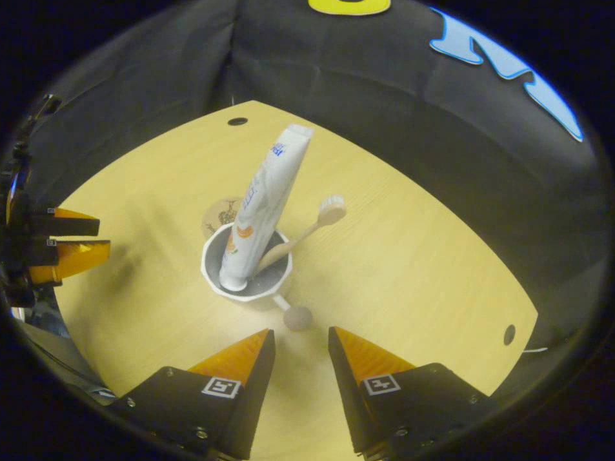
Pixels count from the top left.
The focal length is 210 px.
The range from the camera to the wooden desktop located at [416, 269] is 28.2 cm.
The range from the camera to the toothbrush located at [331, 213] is 12.3 cm.
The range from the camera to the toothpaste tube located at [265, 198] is 13.6 cm.
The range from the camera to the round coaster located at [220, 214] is 29.2 cm.
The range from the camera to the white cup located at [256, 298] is 14.5 cm.
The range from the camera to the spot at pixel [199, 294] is 22.8 cm.
